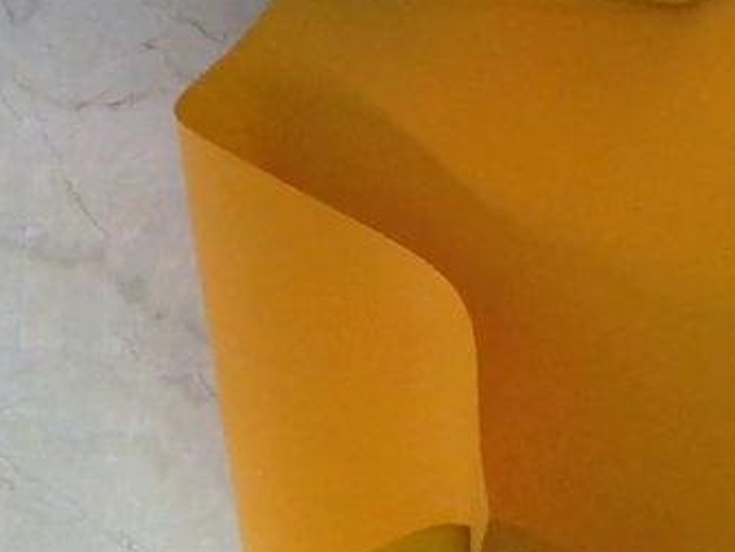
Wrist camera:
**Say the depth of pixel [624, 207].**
98 millimeters

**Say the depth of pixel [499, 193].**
106 millimeters

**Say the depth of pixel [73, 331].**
154 millimeters

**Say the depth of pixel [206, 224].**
132 millimeters

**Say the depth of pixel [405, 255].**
112 millimeters

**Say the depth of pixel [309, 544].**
119 millimeters

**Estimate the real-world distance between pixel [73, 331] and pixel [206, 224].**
38 millimeters

